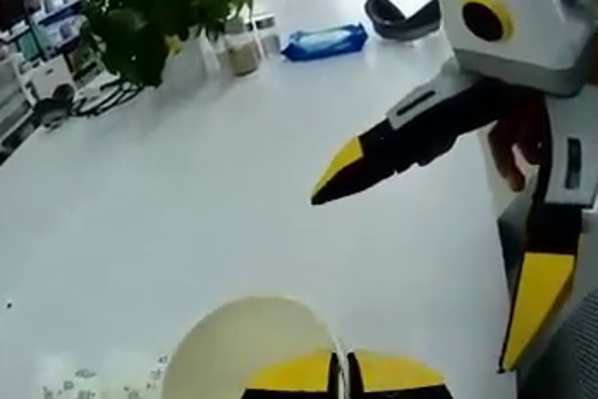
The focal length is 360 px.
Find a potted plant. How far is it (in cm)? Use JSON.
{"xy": [141, 21], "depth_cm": 54.0}
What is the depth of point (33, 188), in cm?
55.7
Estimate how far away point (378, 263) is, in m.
0.316
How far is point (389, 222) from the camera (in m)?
0.350
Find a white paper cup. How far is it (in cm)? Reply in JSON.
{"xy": [255, 334], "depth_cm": 12.2}
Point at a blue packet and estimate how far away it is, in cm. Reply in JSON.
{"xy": [347, 38], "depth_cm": 70.2}
